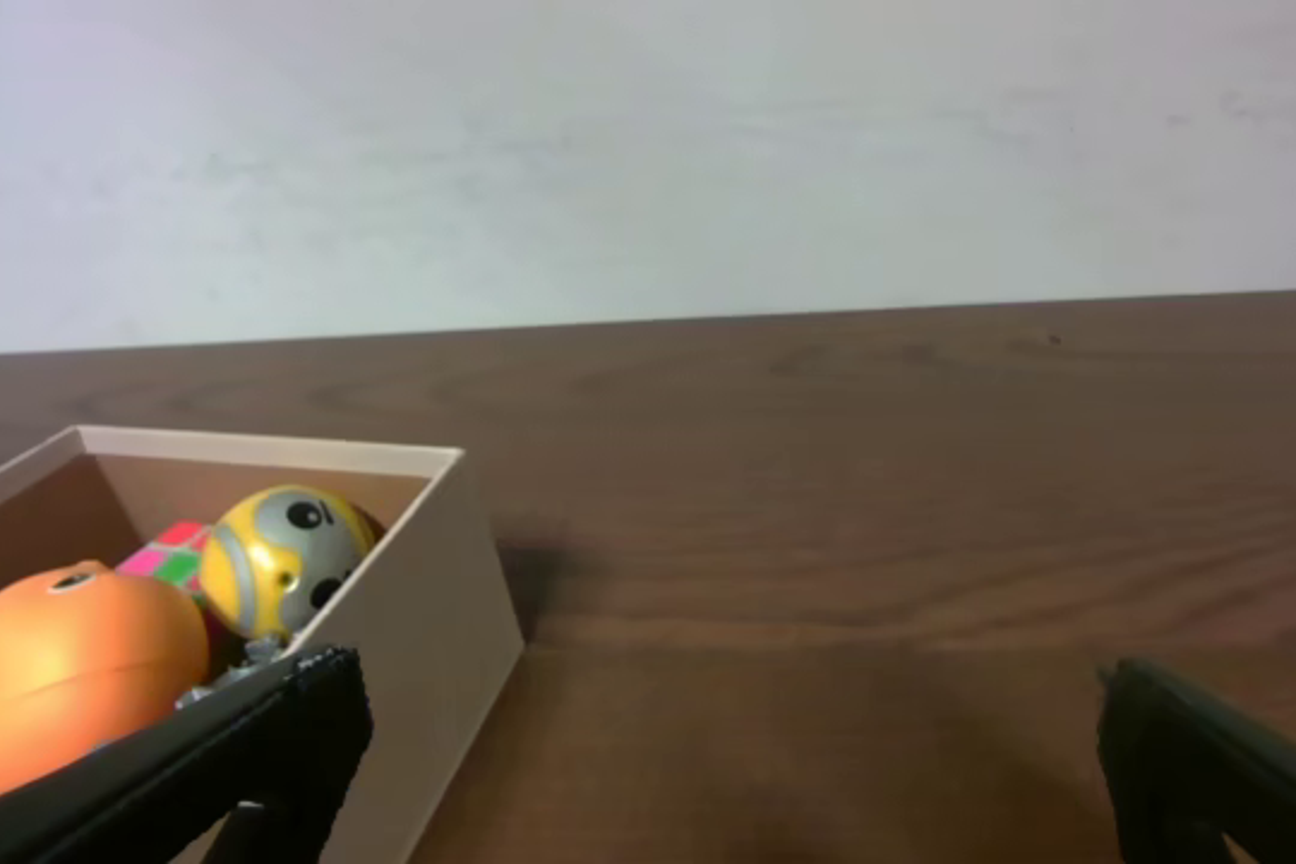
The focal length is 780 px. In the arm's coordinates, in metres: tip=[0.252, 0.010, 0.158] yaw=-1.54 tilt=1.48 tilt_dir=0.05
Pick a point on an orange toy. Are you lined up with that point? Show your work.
Orange toy: at (87, 639)
Going straight down, the gripper lands: below the picture
Gap right in the picture ≈ -0.201 m
Gap up in the picture ≈ 0.101 m
Picture right, in the arm's axes = (cos(yaw), sin(yaw)) = (cos(-1.54), sin(-1.54)) = (0.031, -1.000)
Picture up, in the arm's axes = (-sin(yaw), cos(yaw)) = (1.000, 0.031)
Move = gap right × picture right + gap up × picture up = -0.201 × (0.031, -1.000) + 0.101 × (1.000, 0.031) = (0.095, 0.204) m
New position = tip + move = (0.252, 0.010) + (0.095, 0.204) = (0.347, 0.214) m
Length of the move = √(0.095² + 0.204²) = 0.225 m
Lined up (within 0.02 m)? 0.225 ≥ 0.02, so no
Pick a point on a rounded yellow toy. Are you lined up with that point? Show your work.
Rounded yellow toy: at (289, 543)
Going straight down, the gripper lands: below the picture
Gap right in the picture ≈ -0.163 m
Gap up in the picture ≈ 0.149 m
Picture right, in the arm's axes = (cos(yaw), sin(yaw)) = (cos(-1.54), sin(-1.54)) = (0.031, -1.000)
Picture up, in the arm's axes = (-sin(yaw), cos(yaw)) = (1.000, 0.031)
Move = gap right × picture right + gap up × picture up = -0.163 × (0.031, -1.000) + 0.149 × (1.000, 0.031) = (0.144, 0.168) m
New position = tip + move = (0.252, 0.010) + (0.144, 0.168) = (0.396, 0.178) m
Length of the move = √(0.144² + 0.168²) = 0.221 m
Lined up (within 0.02 m)? 0.221 ≥ 0.02, so no
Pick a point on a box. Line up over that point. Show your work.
Box: at (102, 488)
Going straight down, the gripper lands: below the picture
Gap right in the picture ≈ -0.271 m
Gap up in the picture ≈ 0.198 m
Picture right, in the arm's axes = (cos(yaw), sin(yaw)) = (cos(-1.54), sin(-1.54)) = (0.031, -1.000)
Picture up, in the arm's axes = (-sin(yaw), cos(yaw)) = (1.000, 0.031)
Move = gap right × picture right + gap up × picture up = -0.271 × (0.031, -1.000) + 0.198 × (1.000, 0.031) = (0.190, 0.277) m
New position = tip + move = (0.252, 0.010) + (0.190, 0.277) = (0.442, 0.287) m
Length of the move = √(0.190² + 0.277²) = 0.336 m
Lined up to begin with (within 0.02 m)? 0.336 ≥ 0.02, so no
